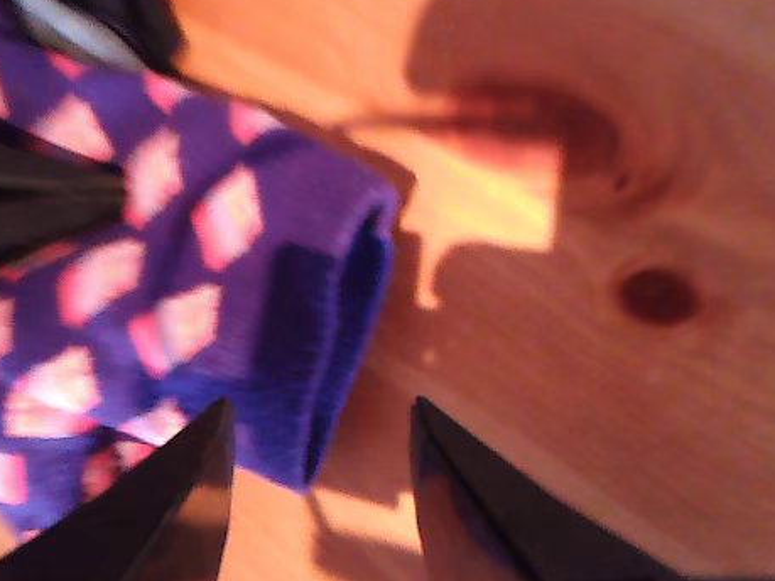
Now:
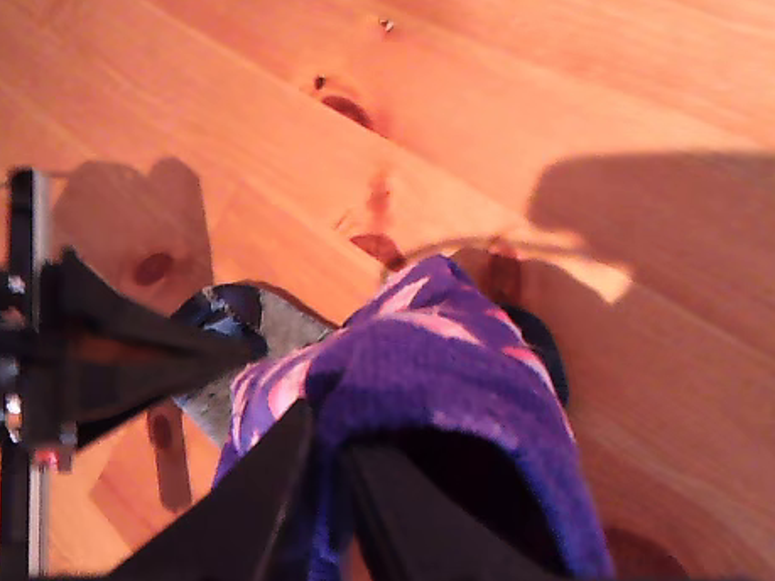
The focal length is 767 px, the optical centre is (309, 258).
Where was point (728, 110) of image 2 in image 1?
out of view
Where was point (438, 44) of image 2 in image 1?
out of view
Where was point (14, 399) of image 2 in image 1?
out of view
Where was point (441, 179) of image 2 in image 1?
out of view
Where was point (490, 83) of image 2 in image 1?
out of view
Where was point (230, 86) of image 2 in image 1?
out of view
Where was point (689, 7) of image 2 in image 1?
out of view
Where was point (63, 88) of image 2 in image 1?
out of view
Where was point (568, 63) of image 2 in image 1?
out of view
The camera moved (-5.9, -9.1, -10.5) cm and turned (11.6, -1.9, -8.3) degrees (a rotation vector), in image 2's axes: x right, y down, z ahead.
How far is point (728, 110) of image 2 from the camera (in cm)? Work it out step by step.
Same point in image 1: out of view, so can't triangulate
Depth by eye ≈ 27.1 cm
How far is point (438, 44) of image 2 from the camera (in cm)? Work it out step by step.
Same point in image 1: out of view, so can't triangulate
Depth by eye ≈ 33.7 cm
